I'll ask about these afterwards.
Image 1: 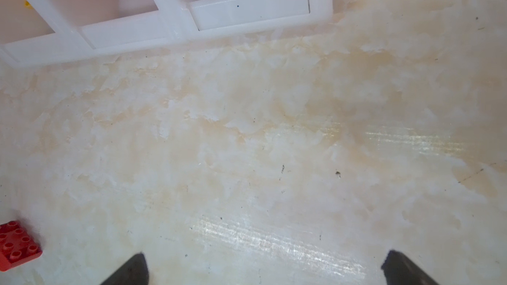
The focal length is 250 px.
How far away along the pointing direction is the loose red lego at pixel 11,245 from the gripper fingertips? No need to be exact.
Close to 147 mm.
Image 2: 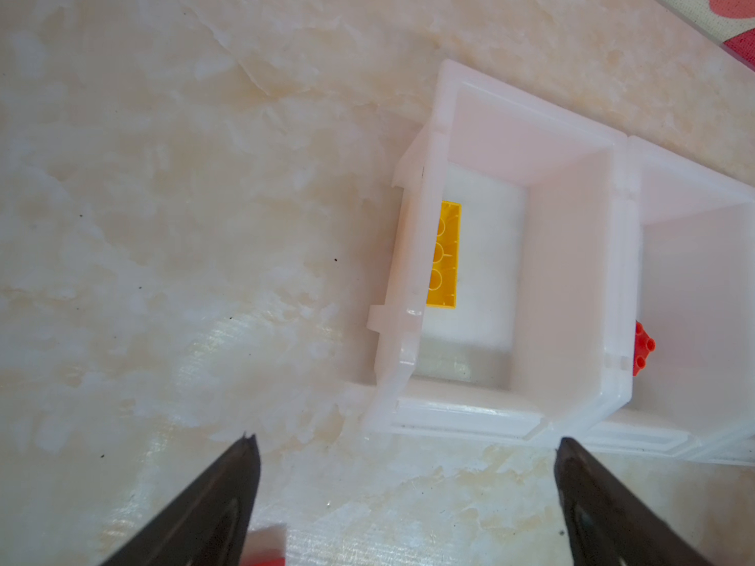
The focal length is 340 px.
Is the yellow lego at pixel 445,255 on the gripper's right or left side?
I'd say right.
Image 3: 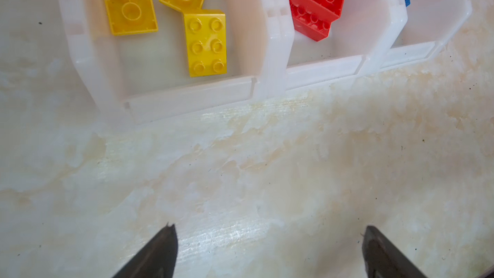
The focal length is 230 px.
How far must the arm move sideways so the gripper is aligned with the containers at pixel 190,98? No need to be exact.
My estimate is 58 mm to the left.
